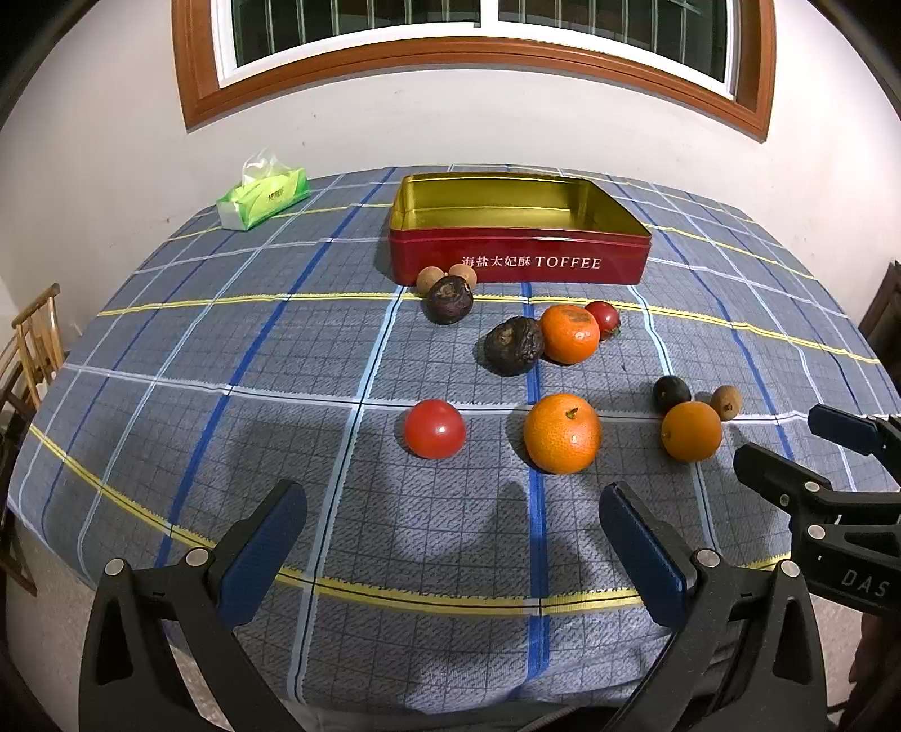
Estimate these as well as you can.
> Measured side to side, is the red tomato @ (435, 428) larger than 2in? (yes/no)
No
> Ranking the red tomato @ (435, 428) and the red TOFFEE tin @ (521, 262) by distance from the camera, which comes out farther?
The red TOFFEE tin
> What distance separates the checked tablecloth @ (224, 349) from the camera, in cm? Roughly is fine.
24cm
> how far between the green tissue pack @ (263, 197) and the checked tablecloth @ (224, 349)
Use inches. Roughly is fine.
12in
